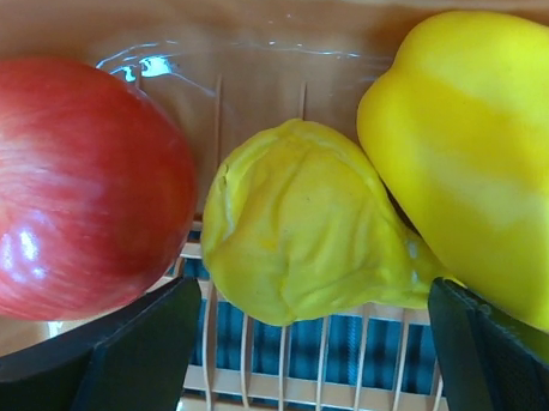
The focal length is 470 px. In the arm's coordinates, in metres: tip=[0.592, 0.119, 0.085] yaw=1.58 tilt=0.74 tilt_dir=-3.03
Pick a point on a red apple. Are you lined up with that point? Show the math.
Red apple: pixel (56, 186)
Where the gripper would land if lowered vertically: (311, 289)
Error right in the image ≈ -0.063 m
Error up in the image ≈ 0.034 m
Image right, in the arm's axes = (cos(yaw), sin(yaw)) = (cos(1.58), sin(1.58)) = (-0.009, 1.000)
Image up, in the arm's axes = (-sin(yaw), cos(yaw)) = (-1.000, -0.009)
Move = error right · image right + error up · image up = -0.063 · (-0.009, 1.000) + 0.034 · (-1.000, -0.009) = (-0.033, -0.063) m
Goal = tip + move = (0.592, 0.119) + (-0.033, -0.063) = (0.559, 0.056) m
Distance to move = √((-0.033)² + (-0.063)²) = 0.071 m
Lined up (within 0.02 m)? 0.071 ≥ 0.02, so no
